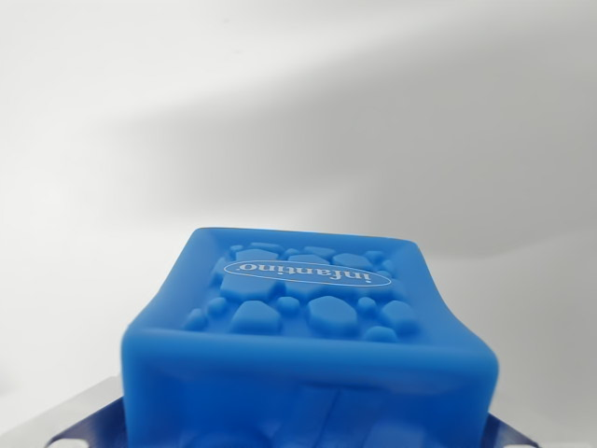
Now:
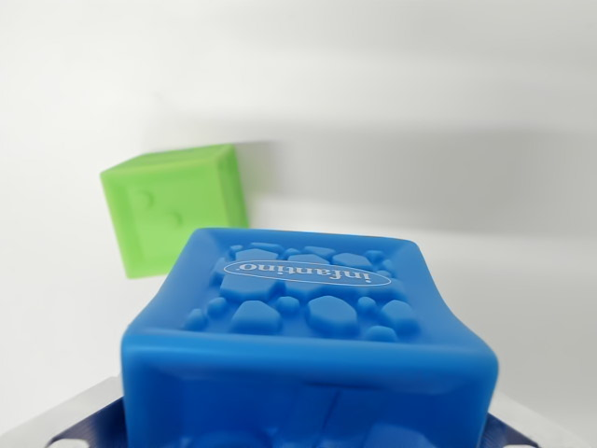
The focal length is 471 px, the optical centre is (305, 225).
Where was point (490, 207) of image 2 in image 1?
hidden
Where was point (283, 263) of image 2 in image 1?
moved
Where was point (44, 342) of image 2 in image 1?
out of view
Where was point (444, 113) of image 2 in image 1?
[99, 196]
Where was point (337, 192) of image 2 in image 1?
[25, 333]
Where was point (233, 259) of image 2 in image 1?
moved
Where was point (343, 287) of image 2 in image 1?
moved
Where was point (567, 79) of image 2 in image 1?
[232, 99]
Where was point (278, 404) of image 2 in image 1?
moved
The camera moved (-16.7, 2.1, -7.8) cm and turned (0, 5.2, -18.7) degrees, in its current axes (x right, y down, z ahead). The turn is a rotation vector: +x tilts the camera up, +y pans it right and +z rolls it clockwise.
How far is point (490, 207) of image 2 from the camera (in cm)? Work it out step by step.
In image 1: hidden, so can't triangulate
Depth by eye ≈ 27.4 cm
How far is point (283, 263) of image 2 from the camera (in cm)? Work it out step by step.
In image 1: it moved, so can't triangulate
Depth by eye ≈ 9.5 cm
